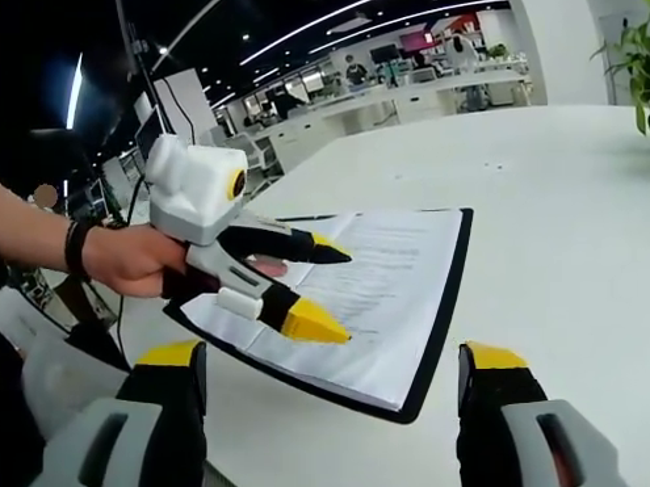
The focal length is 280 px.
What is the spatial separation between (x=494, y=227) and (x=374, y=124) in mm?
3711

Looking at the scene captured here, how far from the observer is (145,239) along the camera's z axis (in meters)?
0.19

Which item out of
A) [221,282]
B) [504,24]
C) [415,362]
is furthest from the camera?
[504,24]

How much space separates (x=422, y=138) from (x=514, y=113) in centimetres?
37.3

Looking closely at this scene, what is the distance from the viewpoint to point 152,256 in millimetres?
193

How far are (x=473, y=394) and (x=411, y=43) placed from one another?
17.967 feet

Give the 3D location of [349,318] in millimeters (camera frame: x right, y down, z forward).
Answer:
(26, 79, 285)

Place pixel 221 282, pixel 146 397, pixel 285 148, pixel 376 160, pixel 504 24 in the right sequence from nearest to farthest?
pixel 146 397 < pixel 221 282 < pixel 376 160 < pixel 285 148 < pixel 504 24

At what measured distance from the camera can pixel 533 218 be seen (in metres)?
0.30

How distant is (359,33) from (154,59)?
4345 millimetres

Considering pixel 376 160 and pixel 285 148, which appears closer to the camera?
pixel 376 160

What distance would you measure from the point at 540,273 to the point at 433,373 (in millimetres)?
159

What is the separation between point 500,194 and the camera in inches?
14.75

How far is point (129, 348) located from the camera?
15.30 inches

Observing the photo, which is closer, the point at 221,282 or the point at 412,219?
the point at 221,282

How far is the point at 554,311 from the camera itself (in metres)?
0.19

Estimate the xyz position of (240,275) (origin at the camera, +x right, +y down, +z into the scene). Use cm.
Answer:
(-6.1, 2.3, 19.5)

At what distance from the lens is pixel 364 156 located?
2.641 feet

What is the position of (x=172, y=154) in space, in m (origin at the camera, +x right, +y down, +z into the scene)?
(-0.104, -0.060, 0.162)

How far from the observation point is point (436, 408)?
176mm

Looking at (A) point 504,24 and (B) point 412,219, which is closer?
(B) point 412,219

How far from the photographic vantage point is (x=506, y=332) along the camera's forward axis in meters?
0.20

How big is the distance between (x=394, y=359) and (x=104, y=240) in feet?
0.91
